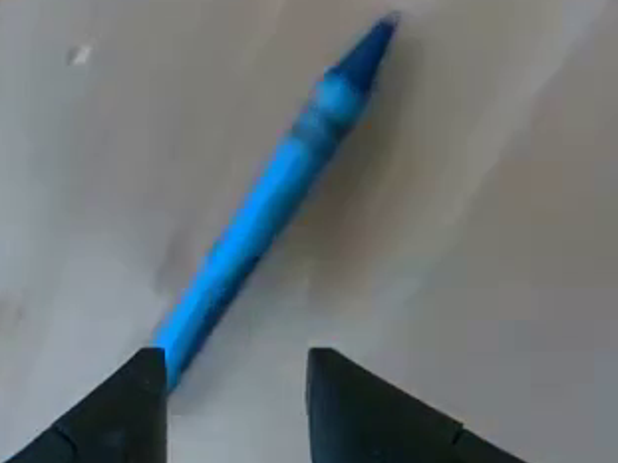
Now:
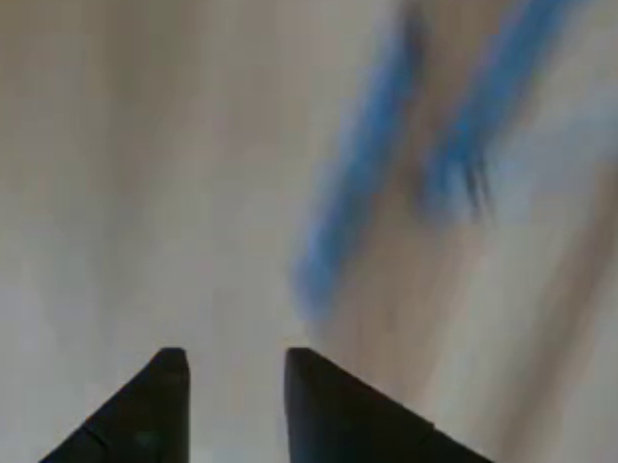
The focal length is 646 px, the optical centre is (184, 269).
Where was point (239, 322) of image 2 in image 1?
out of view
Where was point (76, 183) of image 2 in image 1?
out of view
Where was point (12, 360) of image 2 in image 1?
out of view
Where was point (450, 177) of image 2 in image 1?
out of view
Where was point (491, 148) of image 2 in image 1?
out of view
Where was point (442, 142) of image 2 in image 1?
out of view
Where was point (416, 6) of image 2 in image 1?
out of view
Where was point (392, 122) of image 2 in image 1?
out of view
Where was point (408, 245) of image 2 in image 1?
out of view
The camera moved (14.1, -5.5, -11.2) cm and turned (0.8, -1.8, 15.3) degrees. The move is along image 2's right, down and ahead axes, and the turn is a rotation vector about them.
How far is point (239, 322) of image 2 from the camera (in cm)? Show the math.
Same point in image 1: out of view, so can't triangulate
Depth by eye ≈ 21.0 cm
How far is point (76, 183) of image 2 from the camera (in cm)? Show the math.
Same point in image 1: out of view, so can't triangulate
Depth by eye ≈ 19.4 cm
